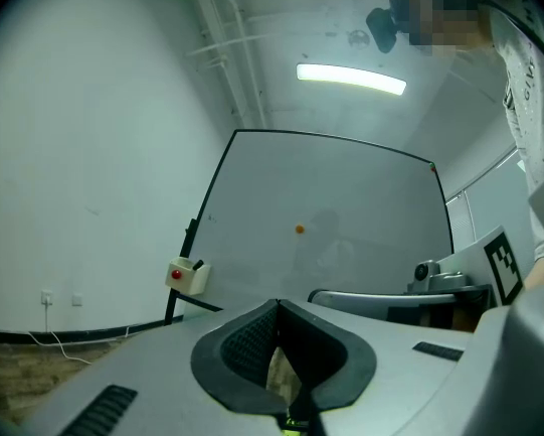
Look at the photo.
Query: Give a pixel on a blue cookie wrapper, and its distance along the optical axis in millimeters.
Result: not in this picture
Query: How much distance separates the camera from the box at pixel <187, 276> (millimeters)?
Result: 479
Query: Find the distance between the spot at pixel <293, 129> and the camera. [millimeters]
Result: 2841
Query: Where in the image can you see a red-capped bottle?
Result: no red-capped bottle in view
